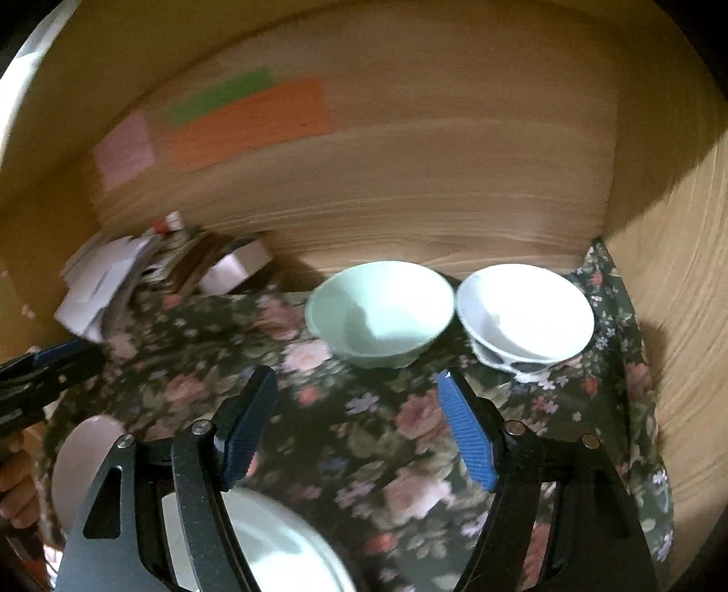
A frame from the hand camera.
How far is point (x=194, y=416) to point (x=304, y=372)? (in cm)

approximately 13.8 centimeters

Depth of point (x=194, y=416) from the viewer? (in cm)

approximately 25.2 centimeters

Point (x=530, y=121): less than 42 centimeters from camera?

yes

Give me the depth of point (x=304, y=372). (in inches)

approximately 10.9 inches

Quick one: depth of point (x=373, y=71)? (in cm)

approximately 19.1 centimeters

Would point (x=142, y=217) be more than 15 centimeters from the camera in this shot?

yes

